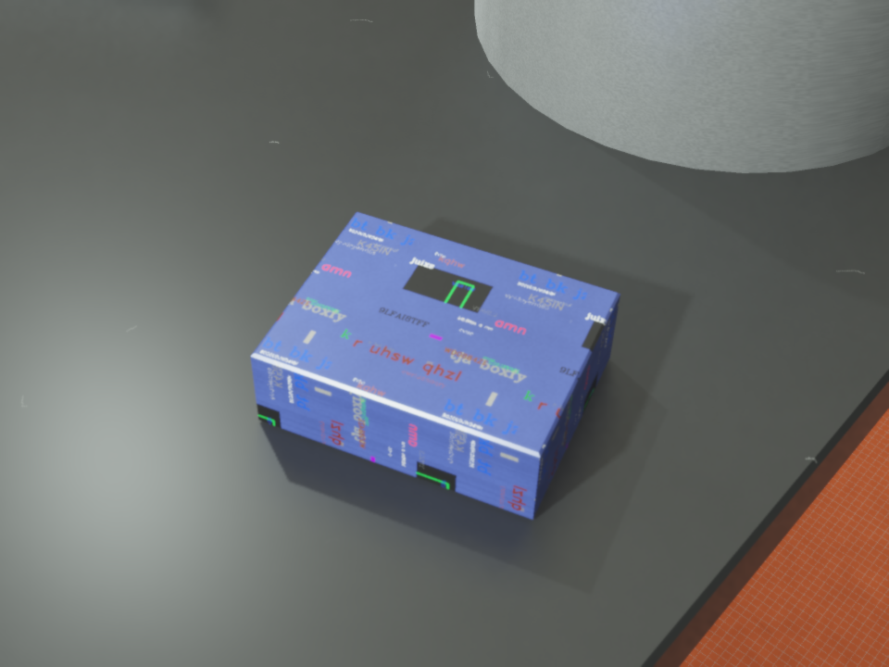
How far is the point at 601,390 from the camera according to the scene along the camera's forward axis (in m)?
0.40

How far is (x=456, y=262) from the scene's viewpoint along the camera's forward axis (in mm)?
397

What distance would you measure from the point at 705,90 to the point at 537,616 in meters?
0.20

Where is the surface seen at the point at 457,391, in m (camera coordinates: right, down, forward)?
(0.003, 0.016, 0.362)

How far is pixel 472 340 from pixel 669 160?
5.51 inches

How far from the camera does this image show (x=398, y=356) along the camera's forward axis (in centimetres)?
37.0

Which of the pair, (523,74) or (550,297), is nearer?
(550,297)

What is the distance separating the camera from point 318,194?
0.46 m

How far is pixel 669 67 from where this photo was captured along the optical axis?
0.45 m

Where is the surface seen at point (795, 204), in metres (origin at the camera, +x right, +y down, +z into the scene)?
(0.123, -0.045, 0.463)

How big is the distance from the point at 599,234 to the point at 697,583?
13.9cm

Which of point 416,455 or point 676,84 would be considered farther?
point 676,84

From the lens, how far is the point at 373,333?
0.38 m

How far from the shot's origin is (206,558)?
358 millimetres

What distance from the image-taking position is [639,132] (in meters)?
0.47

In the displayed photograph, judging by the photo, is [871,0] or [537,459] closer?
[537,459]

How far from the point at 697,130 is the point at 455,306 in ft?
0.43
